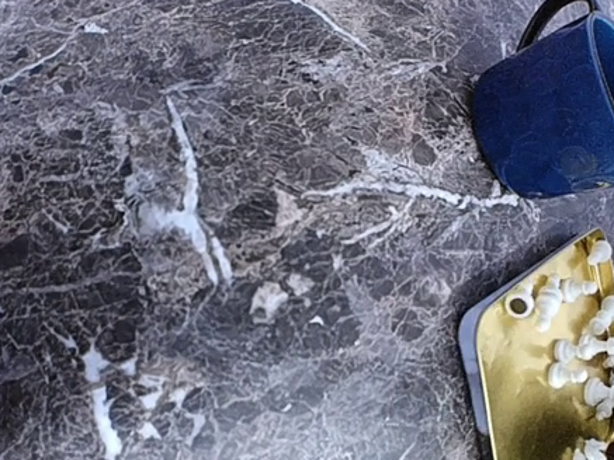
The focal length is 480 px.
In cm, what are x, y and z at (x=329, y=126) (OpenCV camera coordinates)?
(1.0, -4.4, 20.4)

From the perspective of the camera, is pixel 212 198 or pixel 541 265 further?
pixel 541 265

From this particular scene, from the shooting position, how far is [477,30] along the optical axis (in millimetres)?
283

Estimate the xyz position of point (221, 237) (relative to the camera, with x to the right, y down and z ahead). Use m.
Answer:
(-0.030, 0.003, 0.170)

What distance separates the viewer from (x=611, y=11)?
18.71 inches

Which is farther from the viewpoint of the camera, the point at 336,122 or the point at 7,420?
the point at 336,122

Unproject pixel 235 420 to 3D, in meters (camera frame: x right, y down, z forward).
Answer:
(-0.025, 0.068, 0.161)

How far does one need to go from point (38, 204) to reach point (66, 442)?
0.258 feet

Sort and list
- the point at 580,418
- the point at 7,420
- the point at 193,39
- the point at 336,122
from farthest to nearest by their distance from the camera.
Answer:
1. the point at 580,418
2. the point at 336,122
3. the point at 193,39
4. the point at 7,420

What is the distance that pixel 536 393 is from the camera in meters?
0.254

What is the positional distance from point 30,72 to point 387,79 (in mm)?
161

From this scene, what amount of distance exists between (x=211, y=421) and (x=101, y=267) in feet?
0.215

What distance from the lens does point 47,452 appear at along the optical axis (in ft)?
0.412

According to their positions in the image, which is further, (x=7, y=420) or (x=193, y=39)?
(x=193, y=39)

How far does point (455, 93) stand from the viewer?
25.6 centimetres

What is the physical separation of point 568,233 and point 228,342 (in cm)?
25.1

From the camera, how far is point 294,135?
7.63 inches

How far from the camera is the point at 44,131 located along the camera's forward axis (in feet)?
0.468

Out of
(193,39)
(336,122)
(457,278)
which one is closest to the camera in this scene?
(193,39)

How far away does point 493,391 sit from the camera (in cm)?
23.4

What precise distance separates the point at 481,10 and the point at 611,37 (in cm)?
9.8

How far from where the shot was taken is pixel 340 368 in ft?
0.615

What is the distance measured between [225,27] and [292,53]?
0.032 meters
